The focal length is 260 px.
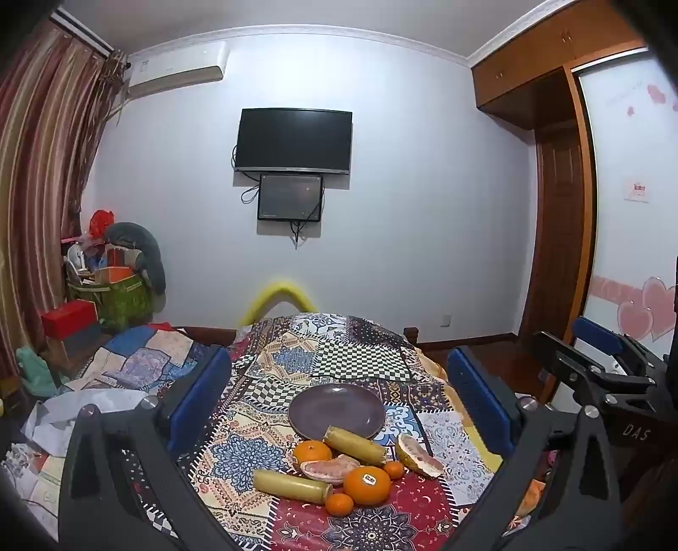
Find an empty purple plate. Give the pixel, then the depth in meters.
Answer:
(337, 409), 0.488 meters

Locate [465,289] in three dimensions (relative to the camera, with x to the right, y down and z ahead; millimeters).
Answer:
(994, 129, 1905)

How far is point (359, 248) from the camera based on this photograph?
67.53 inches

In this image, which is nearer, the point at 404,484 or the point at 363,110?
the point at 404,484

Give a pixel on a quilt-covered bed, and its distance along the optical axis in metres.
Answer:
(140,356), 0.780 metres

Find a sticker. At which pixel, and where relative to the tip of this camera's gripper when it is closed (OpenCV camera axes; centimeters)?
(368, 480), offset (3.8, 23.6, 13.0)

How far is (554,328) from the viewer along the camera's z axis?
155.4 centimetres

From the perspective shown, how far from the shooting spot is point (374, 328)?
934 mm

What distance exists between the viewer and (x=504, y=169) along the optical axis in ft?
5.74

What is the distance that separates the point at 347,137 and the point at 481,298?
1.63 metres

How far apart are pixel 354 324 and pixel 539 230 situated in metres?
1.97

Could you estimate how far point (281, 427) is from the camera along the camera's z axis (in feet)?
1.36

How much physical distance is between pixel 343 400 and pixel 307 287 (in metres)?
1.24

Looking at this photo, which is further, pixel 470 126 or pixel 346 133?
pixel 470 126

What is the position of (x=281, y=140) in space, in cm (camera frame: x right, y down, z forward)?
(-36.1, -81.8, 143.3)

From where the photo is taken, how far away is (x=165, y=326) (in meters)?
1.03

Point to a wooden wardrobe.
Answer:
(559, 204)

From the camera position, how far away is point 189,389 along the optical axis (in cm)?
7.5

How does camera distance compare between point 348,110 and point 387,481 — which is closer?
point 387,481

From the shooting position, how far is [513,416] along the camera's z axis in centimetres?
6.1

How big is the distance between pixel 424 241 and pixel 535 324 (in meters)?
1.31
